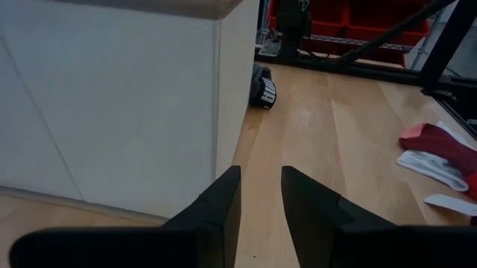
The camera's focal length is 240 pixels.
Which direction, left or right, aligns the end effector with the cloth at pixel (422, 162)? Pretty sure it's right.
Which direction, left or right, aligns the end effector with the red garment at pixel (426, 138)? Pretty sure it's right.
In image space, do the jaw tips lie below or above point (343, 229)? In the 2D image, the jaw tips are above point (343, 229).
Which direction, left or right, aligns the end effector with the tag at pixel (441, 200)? Pretty sure it's right.
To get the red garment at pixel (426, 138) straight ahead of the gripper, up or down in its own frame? Move the gripper down.
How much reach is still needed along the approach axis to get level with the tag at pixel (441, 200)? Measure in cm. 15.1 cm along the approach axis.
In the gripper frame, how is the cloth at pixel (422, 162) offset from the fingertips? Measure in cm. It's 25.0 cm right, 9.6 cm down and 21.2 cm forward in the gripper's frame.
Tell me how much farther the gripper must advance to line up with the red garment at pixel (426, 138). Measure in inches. 9.8 in more.
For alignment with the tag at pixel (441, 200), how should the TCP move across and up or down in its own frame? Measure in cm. To line the gripper up with the tag at pixel (441, 200) in its own frame, it should move 23.4 cm right and 11.7 cm down.
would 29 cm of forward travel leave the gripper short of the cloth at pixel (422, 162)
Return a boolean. false
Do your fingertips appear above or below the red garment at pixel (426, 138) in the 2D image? In the 2D image, the fingertips are below the red garment at pixel (426, 138).
